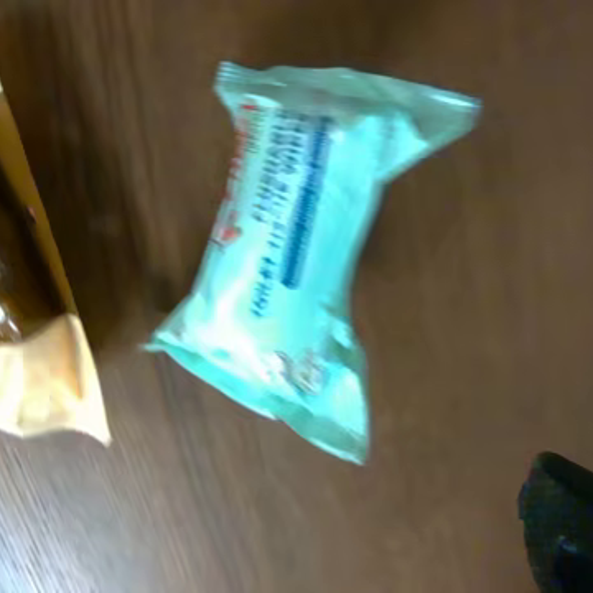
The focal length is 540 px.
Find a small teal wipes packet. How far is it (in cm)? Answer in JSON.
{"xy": [338, 126], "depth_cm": 15.0}
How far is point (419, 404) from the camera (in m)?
0.237
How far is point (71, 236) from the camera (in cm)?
19.3
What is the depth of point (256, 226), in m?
0.159
